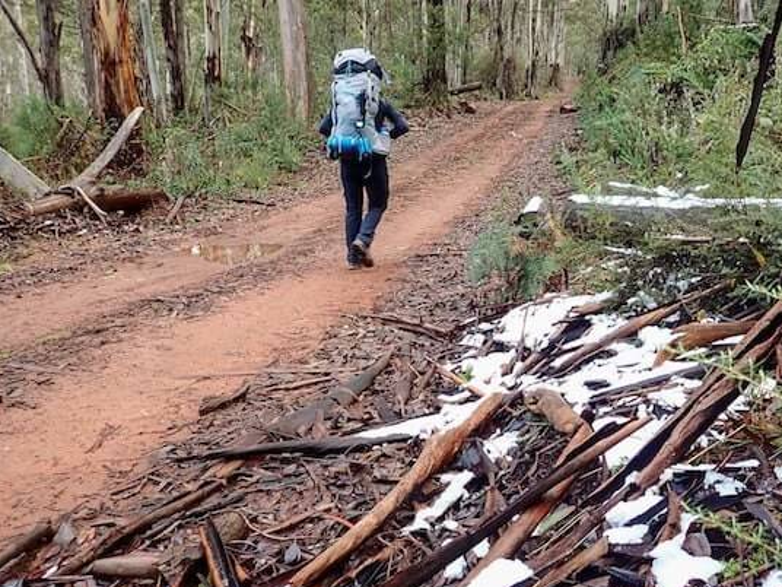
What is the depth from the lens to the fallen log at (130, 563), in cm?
293.0
